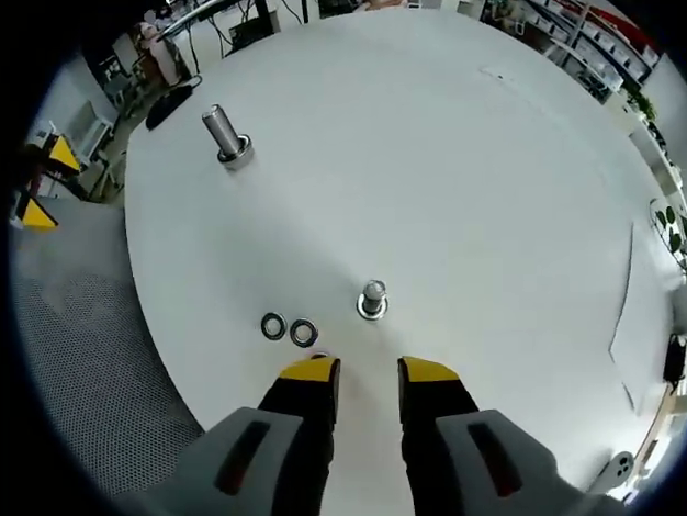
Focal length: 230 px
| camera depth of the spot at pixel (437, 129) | 19 cm |
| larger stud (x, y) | (225, 136) |
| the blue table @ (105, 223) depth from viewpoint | not in this picture |
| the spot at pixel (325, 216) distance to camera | 17 cm |
